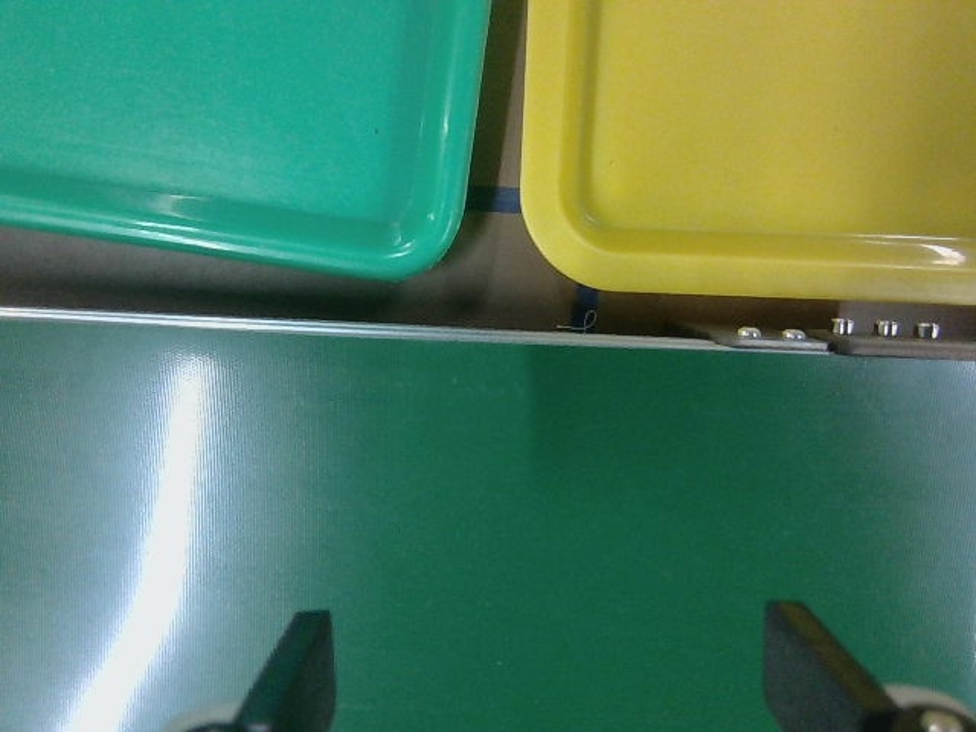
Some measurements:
Is the green tray at pixel (293, 133) leftward or rightward of the gripper?
=> left
In the approach direction, what's the distance between the fingertips and the green tray at pixel (293, 133)? (in m) Leave out the unit.
=> 0.130
